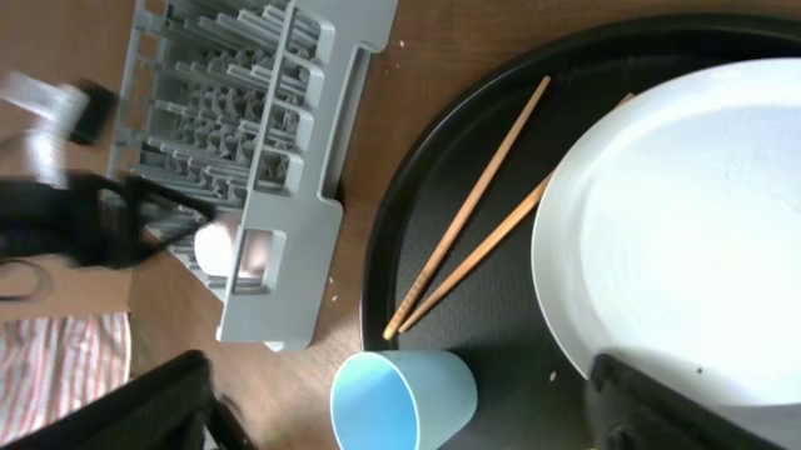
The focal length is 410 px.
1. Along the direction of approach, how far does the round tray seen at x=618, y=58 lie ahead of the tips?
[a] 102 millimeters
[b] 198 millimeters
b
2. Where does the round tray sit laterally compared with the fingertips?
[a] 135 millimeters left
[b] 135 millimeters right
b
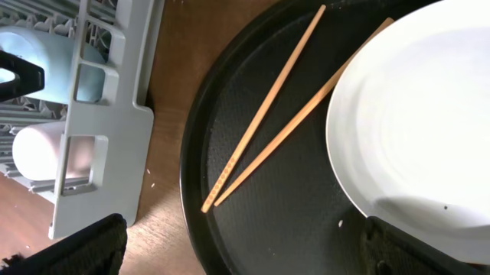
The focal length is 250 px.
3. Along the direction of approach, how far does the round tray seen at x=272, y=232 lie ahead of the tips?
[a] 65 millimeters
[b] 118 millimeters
b
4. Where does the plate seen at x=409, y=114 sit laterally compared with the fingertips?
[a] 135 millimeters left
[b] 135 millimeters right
b
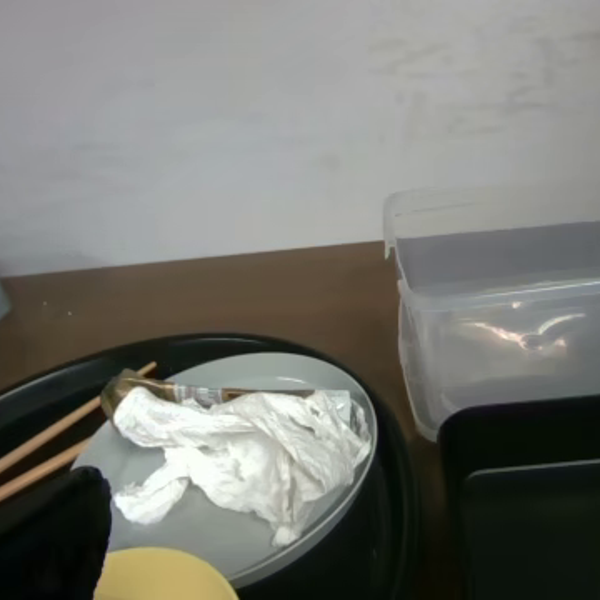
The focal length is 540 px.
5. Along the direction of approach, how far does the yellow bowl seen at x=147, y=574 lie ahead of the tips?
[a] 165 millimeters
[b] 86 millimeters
b
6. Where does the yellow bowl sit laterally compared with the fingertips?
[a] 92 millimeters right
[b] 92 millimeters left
b
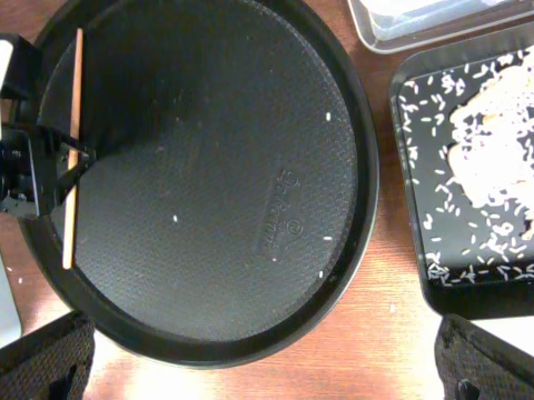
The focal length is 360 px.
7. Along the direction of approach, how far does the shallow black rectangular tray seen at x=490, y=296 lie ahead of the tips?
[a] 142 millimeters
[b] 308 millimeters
a
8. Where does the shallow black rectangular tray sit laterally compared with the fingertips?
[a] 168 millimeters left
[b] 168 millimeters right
b
